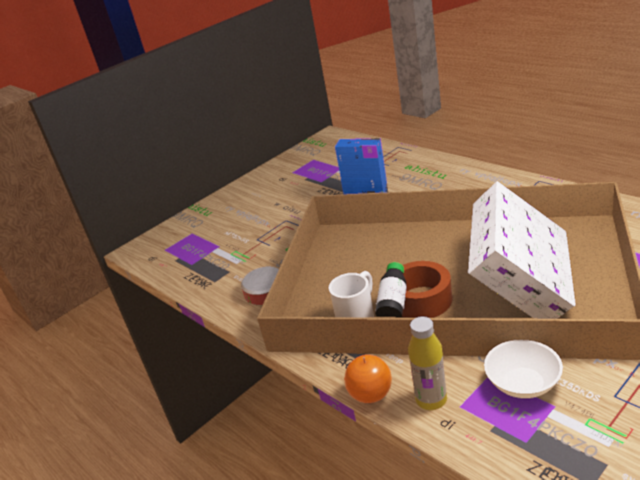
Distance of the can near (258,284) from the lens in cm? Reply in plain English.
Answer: About 127 cm from the camera.
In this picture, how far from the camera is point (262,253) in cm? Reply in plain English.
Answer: Estimated at 142 cm.
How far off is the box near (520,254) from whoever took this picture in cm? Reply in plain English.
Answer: I'd estimate 105 cm.
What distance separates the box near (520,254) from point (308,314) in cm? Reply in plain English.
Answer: Looks like 39 cm.
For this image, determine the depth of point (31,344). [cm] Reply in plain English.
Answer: It's about 238 cm away.
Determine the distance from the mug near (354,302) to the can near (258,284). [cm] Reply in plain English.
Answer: roughly 23 cm
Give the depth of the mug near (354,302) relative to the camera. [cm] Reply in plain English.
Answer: Estimated at 111 cm.
